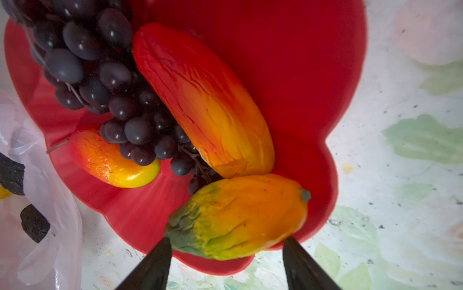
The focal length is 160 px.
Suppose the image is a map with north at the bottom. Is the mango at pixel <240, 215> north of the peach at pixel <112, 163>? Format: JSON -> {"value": "yes"}
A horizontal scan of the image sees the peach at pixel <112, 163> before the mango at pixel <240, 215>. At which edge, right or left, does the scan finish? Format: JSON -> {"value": "right"}
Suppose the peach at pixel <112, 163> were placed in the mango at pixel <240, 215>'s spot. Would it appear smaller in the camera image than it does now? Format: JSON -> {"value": "no"}
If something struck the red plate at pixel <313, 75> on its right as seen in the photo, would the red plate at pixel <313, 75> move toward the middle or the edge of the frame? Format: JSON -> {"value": "the middle"}
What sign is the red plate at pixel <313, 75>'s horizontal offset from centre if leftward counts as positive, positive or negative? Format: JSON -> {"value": "negative"}
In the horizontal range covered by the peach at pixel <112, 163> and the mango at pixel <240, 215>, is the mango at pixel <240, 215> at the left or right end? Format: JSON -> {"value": "right"}
